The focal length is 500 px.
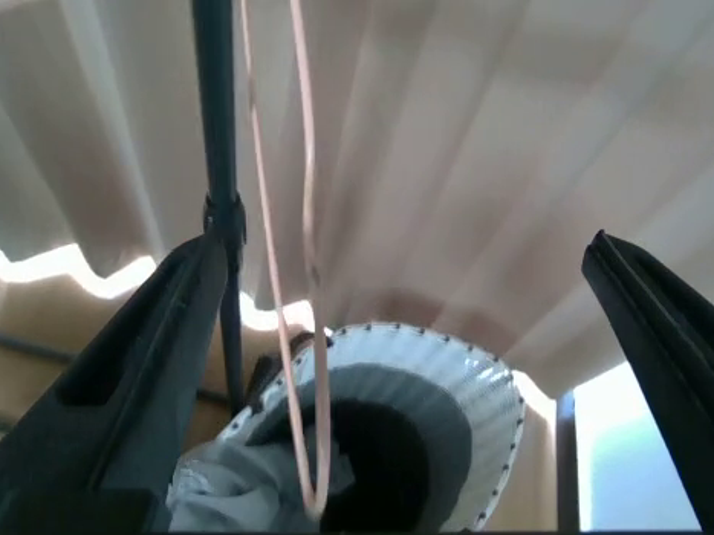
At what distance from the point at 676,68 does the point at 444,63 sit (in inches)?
10.17

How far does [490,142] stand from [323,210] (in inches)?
12.02

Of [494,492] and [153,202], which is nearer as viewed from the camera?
[494,492]

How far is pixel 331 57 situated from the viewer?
1.948 feet

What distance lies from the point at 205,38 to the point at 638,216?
2.364 feet

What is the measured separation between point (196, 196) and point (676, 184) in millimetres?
756

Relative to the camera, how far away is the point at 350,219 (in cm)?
86.7

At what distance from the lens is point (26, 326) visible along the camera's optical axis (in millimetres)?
1031

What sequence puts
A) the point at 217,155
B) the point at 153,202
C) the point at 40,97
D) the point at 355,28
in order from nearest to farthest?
the point at 217,155 < the point at 355,28 < the point at 40,97 < the point at 153,202

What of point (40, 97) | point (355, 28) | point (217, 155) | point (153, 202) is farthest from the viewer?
point (153, 202)

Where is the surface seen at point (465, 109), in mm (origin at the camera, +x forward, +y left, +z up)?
(635, -141, 203)

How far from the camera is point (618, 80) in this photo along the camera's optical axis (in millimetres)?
568

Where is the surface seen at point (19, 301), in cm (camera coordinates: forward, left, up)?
(104.9, 69.8, -7.1)

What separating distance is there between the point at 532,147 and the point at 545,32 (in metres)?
0.17

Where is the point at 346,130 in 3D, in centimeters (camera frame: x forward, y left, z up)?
(68.9, 1.3, 18.8)

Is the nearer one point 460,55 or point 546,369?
point 460,55

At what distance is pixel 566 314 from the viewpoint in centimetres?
95.5

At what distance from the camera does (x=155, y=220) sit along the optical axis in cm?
94.3

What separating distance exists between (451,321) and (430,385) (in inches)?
10.94

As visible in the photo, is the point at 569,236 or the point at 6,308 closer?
the point at 569,236

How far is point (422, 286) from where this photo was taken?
1.02 metres

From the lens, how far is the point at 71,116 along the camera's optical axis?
0.73m

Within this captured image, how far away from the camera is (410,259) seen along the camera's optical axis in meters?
0.95
